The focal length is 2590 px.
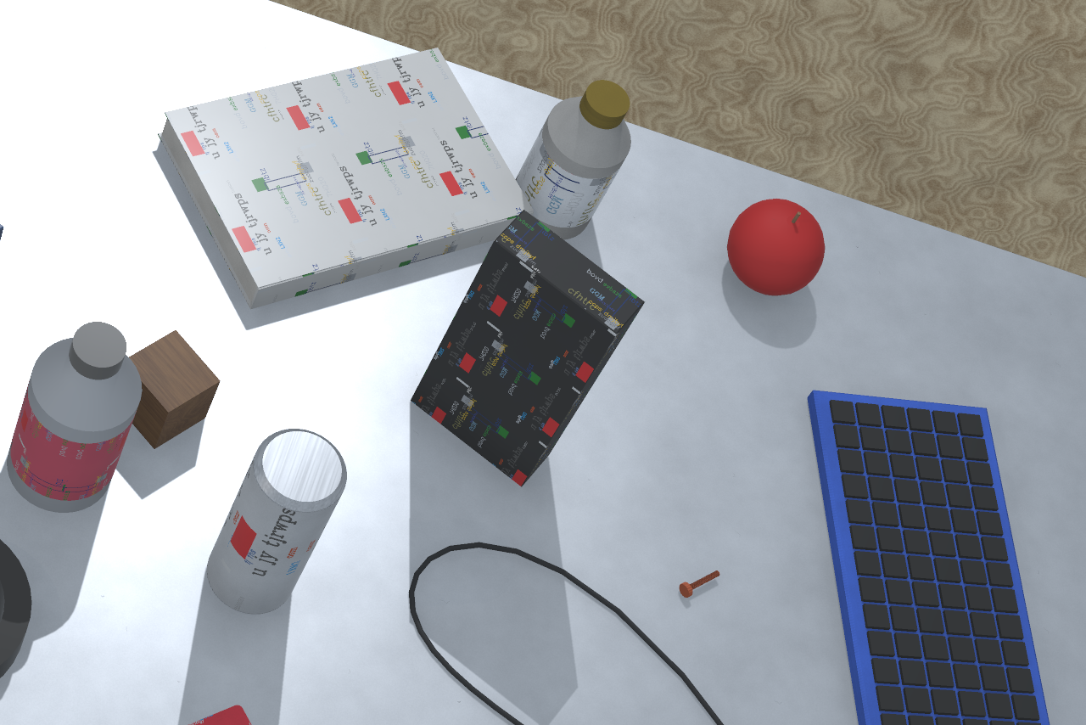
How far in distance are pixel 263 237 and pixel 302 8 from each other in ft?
1.990

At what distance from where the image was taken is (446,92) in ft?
5.763

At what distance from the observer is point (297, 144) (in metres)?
1.693

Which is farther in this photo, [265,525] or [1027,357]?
[1027,357]

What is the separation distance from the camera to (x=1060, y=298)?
186.7 cm

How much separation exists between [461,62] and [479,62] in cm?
1.7

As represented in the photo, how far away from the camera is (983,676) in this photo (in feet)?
5.407

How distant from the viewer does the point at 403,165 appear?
171.1 cm

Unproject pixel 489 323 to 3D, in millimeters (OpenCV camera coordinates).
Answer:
(-32, -23, 1549)

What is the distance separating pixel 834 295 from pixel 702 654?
315mm

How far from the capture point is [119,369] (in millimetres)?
1440

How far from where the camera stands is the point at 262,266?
1633 mm

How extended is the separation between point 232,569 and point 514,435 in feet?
0.690

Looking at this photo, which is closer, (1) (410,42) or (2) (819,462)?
(2) (819,462)

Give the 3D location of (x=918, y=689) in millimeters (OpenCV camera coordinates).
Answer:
(236, 205, 1627)

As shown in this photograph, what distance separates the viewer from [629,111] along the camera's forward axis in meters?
2.250

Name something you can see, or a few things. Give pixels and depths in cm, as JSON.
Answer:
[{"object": "box", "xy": [525, 347], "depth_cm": 154.4}, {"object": "can", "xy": [276, 520], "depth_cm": 143.4}]

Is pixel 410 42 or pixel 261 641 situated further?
pixel 410 42
